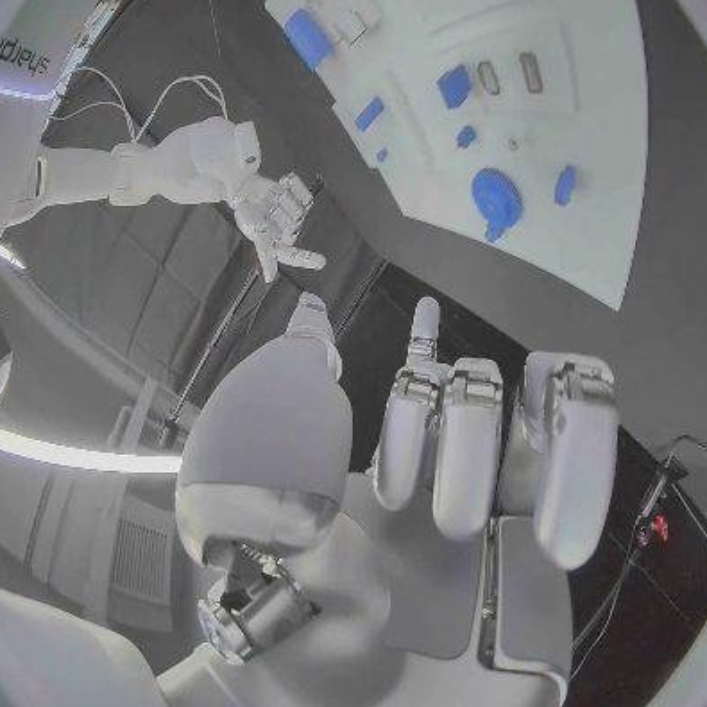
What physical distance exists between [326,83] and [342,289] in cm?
106.3

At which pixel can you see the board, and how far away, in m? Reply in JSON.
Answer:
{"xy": [534, 174], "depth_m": 0.148}

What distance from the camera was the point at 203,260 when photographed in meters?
0.987

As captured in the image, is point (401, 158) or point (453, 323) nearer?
point (401, 158)

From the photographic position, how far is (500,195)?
190 mm

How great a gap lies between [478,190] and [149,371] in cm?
149.0

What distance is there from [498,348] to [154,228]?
140.1cm

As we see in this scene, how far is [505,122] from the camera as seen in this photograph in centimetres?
13.6

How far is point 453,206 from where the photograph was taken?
0.290 meters

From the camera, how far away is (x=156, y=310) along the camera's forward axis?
37.69 inches

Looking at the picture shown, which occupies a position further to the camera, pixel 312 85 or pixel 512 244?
pixel 312 85

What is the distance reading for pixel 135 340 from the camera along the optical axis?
94.8cm

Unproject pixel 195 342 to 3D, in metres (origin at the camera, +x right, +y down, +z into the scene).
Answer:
(-0.816, -0.037, 1.106)

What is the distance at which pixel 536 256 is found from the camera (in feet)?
0.699

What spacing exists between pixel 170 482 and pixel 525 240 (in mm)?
2868

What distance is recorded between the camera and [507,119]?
0.435ft

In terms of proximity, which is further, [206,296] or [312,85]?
[206,296]

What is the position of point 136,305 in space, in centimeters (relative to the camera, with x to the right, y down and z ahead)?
(-105.9, -17.6, 89.8)
